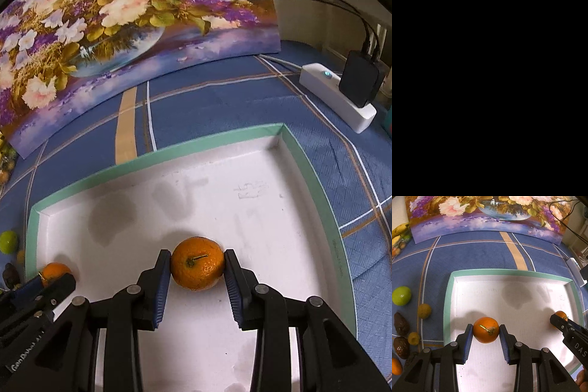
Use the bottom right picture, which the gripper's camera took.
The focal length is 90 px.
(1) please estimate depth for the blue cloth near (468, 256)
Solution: Around 18.6 centimeters.
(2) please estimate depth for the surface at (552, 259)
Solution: Around 23.3 centimeters.
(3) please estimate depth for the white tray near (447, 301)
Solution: Around 12.1 centimeters.
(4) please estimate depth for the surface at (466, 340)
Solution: Around 7.7 centimeters.
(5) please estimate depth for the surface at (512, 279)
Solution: Around 16.8 centimeters.
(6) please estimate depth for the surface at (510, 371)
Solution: Around 10.8 centimeters.
